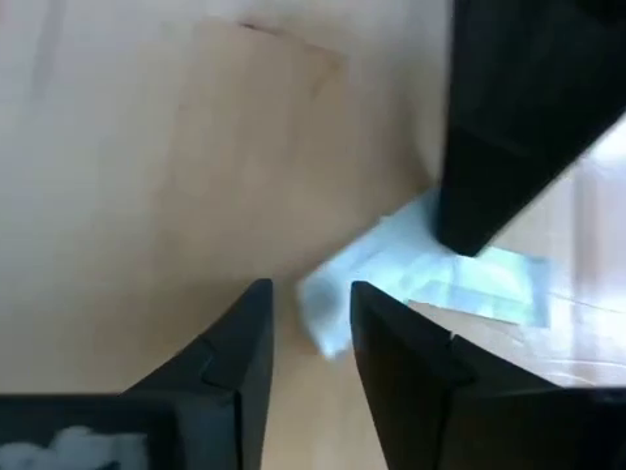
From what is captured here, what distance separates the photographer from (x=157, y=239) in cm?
8.6

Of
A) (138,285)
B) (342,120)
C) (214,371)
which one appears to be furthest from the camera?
(342,120)

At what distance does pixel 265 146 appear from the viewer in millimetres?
96

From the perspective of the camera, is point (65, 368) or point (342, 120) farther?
point (342, 120)

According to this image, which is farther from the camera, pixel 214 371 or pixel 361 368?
pixel 361 368

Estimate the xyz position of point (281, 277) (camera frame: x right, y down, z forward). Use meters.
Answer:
(-0.007, 0.010, 0.096)

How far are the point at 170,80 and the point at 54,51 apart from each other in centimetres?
2.3

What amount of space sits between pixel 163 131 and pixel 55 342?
0.155 ft

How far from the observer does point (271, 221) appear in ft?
0.315

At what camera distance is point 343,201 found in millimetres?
103

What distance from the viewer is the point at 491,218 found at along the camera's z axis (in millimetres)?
102

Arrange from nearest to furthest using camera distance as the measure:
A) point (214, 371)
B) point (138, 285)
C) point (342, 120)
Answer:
point (214, 371) < point (138, 285) < point (342, 120)

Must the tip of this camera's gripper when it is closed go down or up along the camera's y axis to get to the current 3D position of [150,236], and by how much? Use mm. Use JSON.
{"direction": "up", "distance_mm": 18}

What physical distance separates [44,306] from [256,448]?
48 mm

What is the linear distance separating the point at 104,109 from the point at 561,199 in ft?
0.417

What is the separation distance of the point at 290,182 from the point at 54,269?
5.2cm

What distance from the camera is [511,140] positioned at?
90mm

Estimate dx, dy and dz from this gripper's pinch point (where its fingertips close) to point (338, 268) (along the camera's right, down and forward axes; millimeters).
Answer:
(4, -10, -8)

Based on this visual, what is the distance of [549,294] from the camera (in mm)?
128

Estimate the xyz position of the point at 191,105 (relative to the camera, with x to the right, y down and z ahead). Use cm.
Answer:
(-2.7, -2.8, 9.0)

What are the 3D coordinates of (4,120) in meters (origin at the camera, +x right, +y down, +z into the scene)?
(-0.059, -0.022, 0.076)

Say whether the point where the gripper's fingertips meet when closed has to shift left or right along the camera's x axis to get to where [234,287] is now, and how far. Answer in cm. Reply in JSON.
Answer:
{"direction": "left", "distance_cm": 1.9}

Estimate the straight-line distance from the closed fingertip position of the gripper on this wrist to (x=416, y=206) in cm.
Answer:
3.5

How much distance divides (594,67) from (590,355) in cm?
9.3

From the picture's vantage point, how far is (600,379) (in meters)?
0.133

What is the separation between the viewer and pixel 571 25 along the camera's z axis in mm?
75

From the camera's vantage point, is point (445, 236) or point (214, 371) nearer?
point (214, 371)
